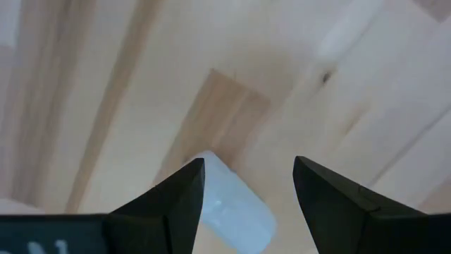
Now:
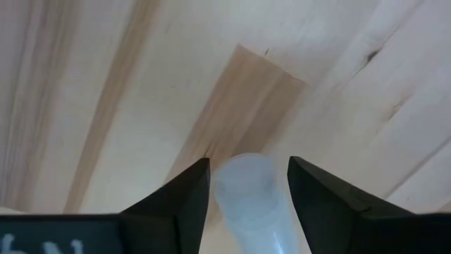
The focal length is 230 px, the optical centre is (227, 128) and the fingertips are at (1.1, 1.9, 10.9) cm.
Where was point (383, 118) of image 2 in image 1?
[344, 128]
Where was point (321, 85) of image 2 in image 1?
[285, 101]
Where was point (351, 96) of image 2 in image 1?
[312, 111]
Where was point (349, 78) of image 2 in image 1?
[310, 96]
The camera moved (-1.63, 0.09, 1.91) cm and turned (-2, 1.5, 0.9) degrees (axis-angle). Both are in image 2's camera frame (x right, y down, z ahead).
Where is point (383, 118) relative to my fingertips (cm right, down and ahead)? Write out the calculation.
Match in image 1: (344, 128)
Lens distortion: small
Corrected for the turn = (344, 128) rotated by (2, -1.5, -0.9) degrees = (337, 118)
Disparity in x = 337 − 383 = -46 px
Pixels from centre = 337 − 227 = 110 px
Depth = (focal length × move right − pixels from centre × move ahead) ÷ disparity = (230 × (-1.63) − 110 × 1.91) ÷ (-46) = (-374.9 − 210.1) ÷ (-46) = -585 ÷ (-46) = 12.7 cm
Right of the camera ≈ 8.8 cm
Down from the camera ≈ -0.5 cm
From the fingertips = (right, down, depth) − fingertips = (8.8, -0.5, 12.7) − (1.1, 1.9, 10.9) = (7.7, -2.4, 1.8) cm
Between the fingers? no
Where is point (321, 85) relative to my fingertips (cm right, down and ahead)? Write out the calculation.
Match in image 1: (285, 101)
Lens distortion: small
Corrected for the turn = (285, 101) rotated by (2, -1.5, -0.9) degrees = (278, 92)
Disparity in x = 278 − 321 = -43 px
Pixels from centre = 278 − 227 = 51 px
Depth = (focal length × move right − pixels from centre × move ahead) ÷ disparity = (230 × (-1.63) − 51 × 1.91) ÷ (-43) = (-374.9 − 97.41) ÷ (-43) = -472.31 ÷ (-43) = 11.0 cm
Right of the camera = (x − centre x) × depth ÷ focal length = (321 − 227) × 11.0 ÷ 230 = 4.5 cm
Down from the camera = (y − centre y) × depth ÷ focal length = (85 − 128) × 11.0 ÷ 230 = -2.1 cm
From the fingertips = (right, down, depth) − fingertips = (4.5, -2.1, 11.0) − (1.1, 1.9, 10.9) = (3.4, -4.0, 0.1) cm
Between the fingers? no
